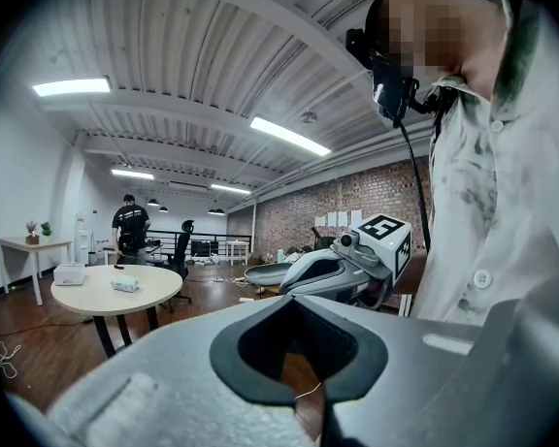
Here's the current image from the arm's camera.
[request] Which has the larger distance to the camera, the spot at (375, 174) or the spot at (220, 255)?
A: the spot at (375, 174) B: the spot at (220, 255)
[reply] B
[request] Farther one, the spot at (277, 226) or the spot at (355, 175)?
A: the spot at (277, 226) B: the spot at (355, 175)
[reply] A
[request] Distance of the spot at (277, 226) relative to the spot at (228, 194)?
A: 145 cm B: 215 cm
[reply] B
[request] For the spot at (166, 171) and the spot at (208, 142), which is farther from the camera?
A: the spot at (166, 171) B: the spot at (208, 142)
[reply] A
[request] camera to the spot at (228, 194) distance pls
A: 510 cm B: 287 cm C: 905 cm D: 162 cm
[reply] A
[request] Distance of the spot at (220, 255) relative to the spot at (375, 174)?
A: 501 cm B: 915 cm
[reply] A
[request] Calculate the distance from the spot at (355, 175) to the spot at (208, 142).
A: 499 cm B: 304 cm C: 185 cm
[reply] B
